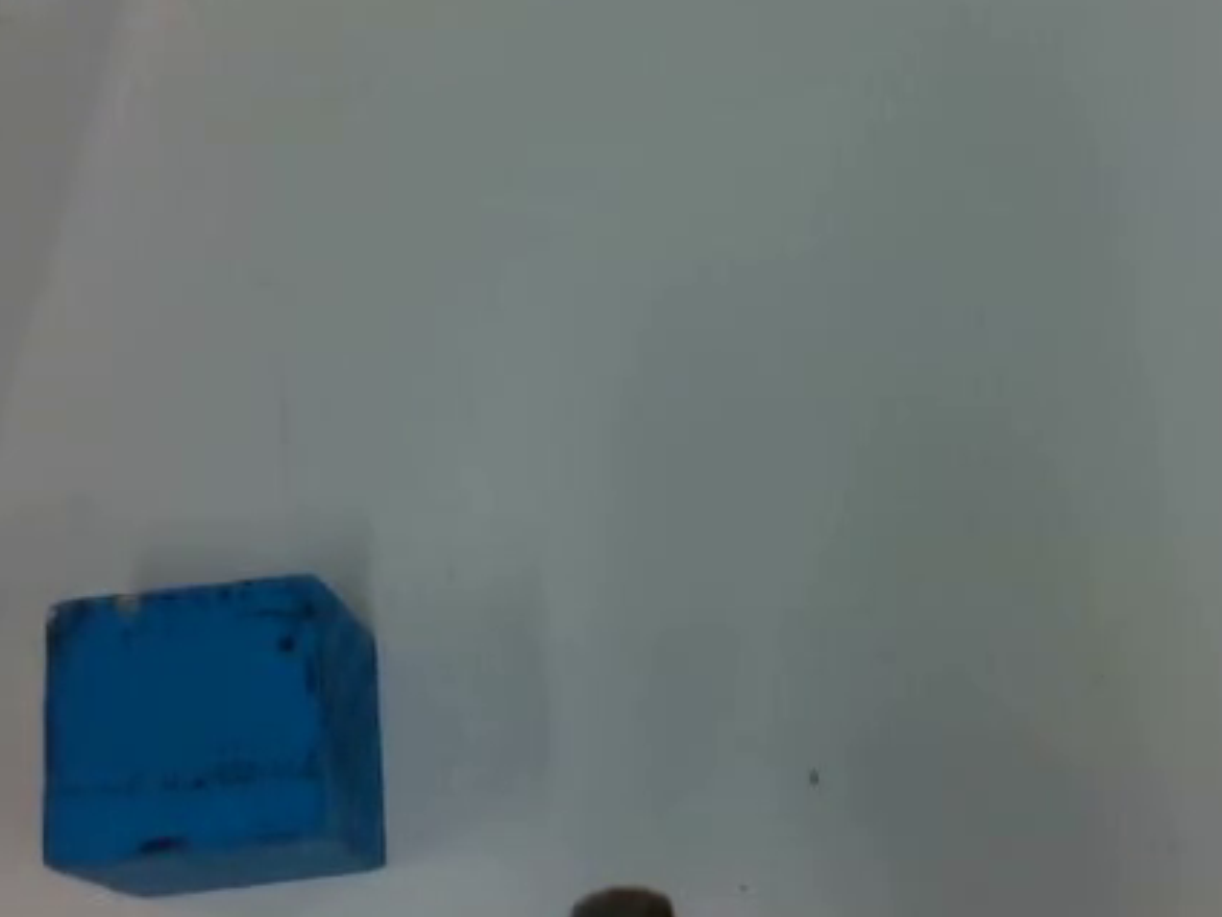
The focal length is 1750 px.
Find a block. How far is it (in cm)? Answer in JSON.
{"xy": [214, 725], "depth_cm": 31.8}
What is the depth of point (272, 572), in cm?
38.0
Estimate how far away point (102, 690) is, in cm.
32.0
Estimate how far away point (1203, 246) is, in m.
0.406
